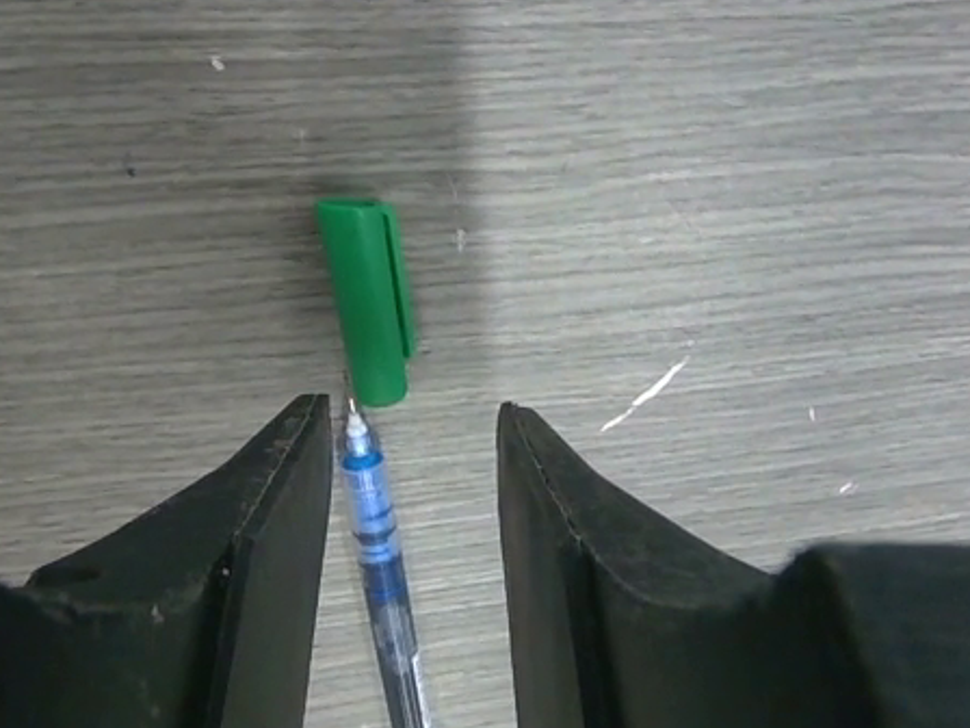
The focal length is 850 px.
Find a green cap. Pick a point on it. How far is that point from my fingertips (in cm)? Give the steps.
Where the fingertips would meet: pixel (409, 415), depth ~ 14.9 cm
Green cap: pixel (362, 237), depth ~ 15.3 cm
Ahead = object depth - fingertip depth = 15.3 - 14.9 = 0.4 cm
Right of the fingertips ~ -0.9 cm
Down from the fingertips ~ -3.2 cm
Distance = sqrt(ahead**2 + right**2 + down**2) = sqrt(0.4**2 + (-0.9)**2 + (-3.2)**2) = 3.3 cm
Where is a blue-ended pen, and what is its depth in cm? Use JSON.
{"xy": [366, 475], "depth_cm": 17.2}
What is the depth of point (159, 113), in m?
0.150
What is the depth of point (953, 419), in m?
0.200
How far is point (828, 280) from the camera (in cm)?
18.1
